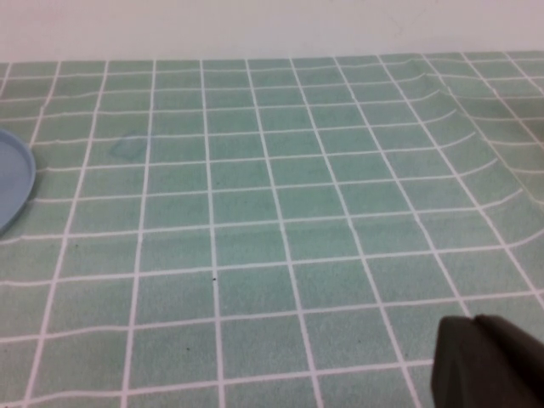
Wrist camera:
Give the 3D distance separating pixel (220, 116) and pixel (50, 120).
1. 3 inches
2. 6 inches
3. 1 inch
2
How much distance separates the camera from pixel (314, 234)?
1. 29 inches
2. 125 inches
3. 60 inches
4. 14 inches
4
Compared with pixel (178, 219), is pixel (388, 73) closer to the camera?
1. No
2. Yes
1
